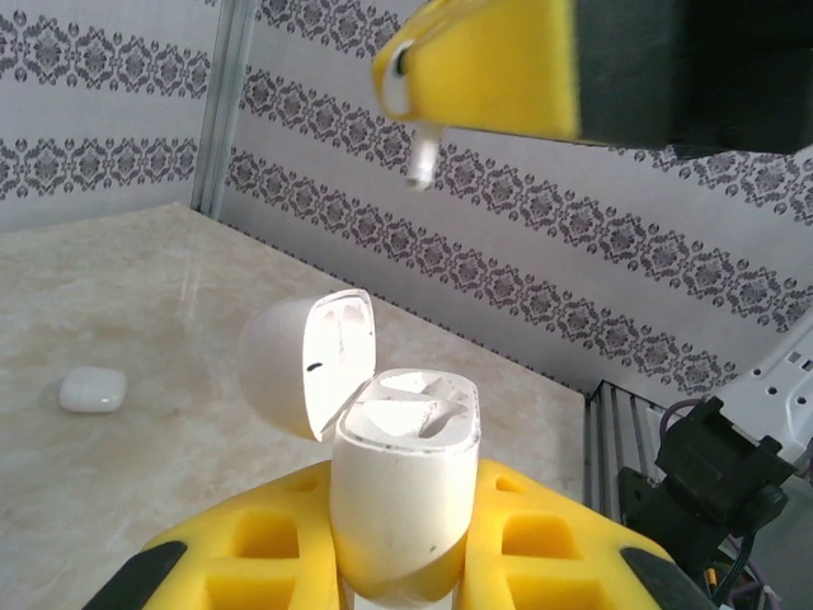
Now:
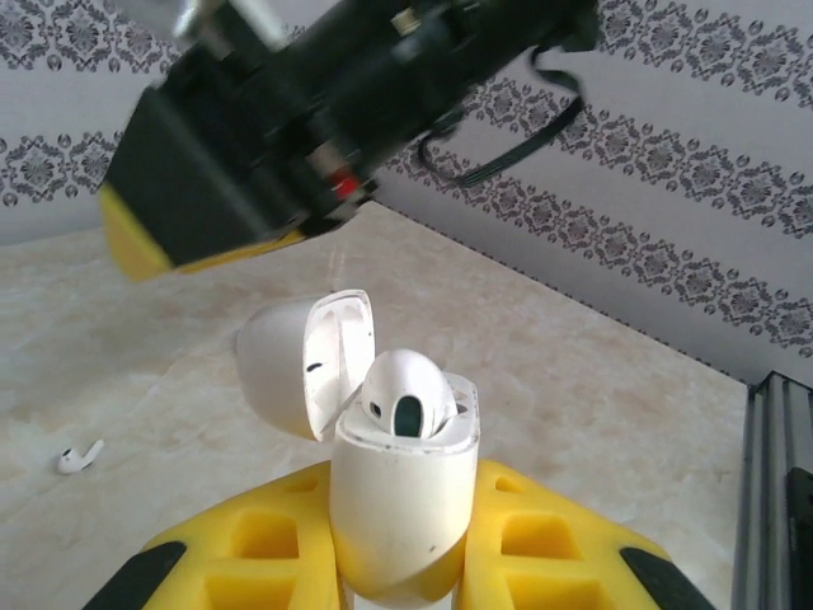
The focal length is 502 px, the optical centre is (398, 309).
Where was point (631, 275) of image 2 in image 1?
[483, 298]
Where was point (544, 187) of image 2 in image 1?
[400, 215]
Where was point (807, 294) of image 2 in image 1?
[624, 311]
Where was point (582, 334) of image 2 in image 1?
[441, 357]
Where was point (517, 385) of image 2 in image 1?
hidden
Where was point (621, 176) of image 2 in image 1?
[470, 205]
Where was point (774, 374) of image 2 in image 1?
[604, 382]
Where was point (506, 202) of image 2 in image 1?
[365, 229]
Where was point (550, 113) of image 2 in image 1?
[403, 144]
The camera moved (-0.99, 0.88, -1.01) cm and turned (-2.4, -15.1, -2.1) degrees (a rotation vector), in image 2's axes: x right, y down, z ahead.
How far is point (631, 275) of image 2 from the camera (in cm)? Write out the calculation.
Same point in image 1: (483, 298)
Lens distortion: small
With the camera's turn undone = (483, 298) rotated by (2.4, 15.1, 2.1) degrees = (630, 281)
Shift in y = 281 - 275 = 6 px, too small to triangulate
Estimated depth ~ 72.5 cm
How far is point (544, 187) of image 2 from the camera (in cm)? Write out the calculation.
Same point in image 1: (400, 215)
Lens distortion: small
With the camera's turn undone = (400, 215) rotated by (2.4, 15.1, 2.1) degrees = (540, 192)
Shift in y = 192 - 187 = 5 px, too small to triangulate
Estimated depth ~ 75.8 cm
